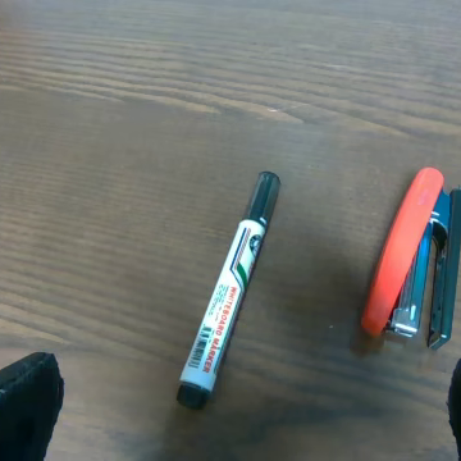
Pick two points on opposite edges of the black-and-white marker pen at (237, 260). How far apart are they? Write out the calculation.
True span ≈ 13.8 cm
Edge pixels: (188, 407), (267, 172)
Span in the image = sqrt((267 - 188)^2 + (407 - 172)^2) = 248 px
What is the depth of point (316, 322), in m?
0.21
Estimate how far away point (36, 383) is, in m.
0.09
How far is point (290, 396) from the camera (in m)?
0.20
